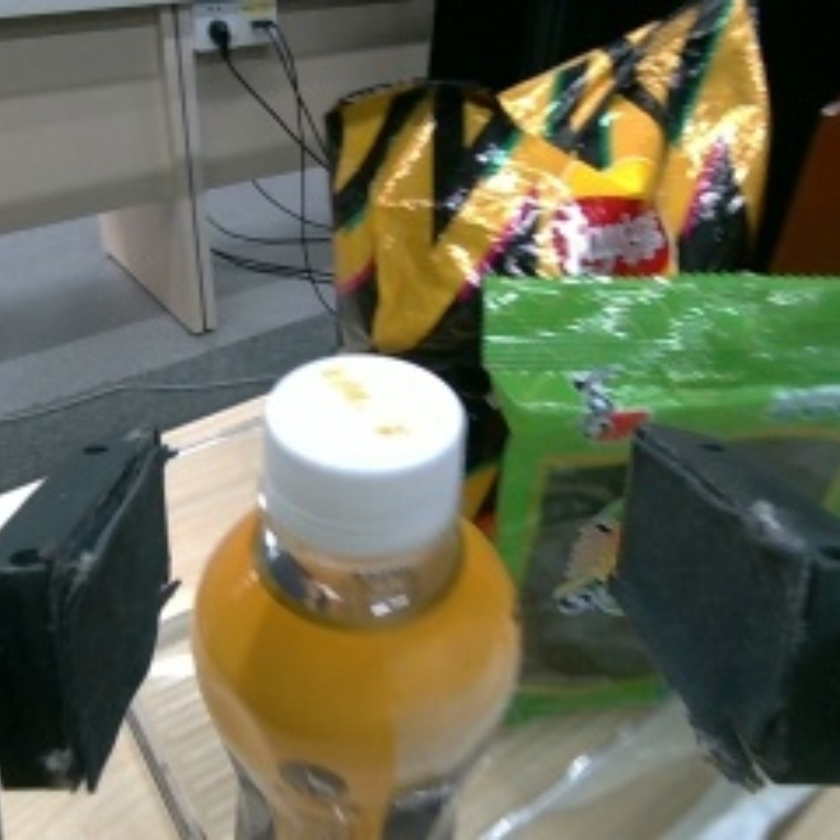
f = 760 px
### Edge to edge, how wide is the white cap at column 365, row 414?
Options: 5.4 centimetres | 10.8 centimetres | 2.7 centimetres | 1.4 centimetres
2.7 centimetres

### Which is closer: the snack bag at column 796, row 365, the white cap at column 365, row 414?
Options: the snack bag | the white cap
the white cap

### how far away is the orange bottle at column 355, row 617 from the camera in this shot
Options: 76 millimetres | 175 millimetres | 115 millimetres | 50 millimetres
115 millimetres

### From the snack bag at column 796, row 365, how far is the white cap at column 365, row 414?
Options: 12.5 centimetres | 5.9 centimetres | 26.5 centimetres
12.5 centimetres

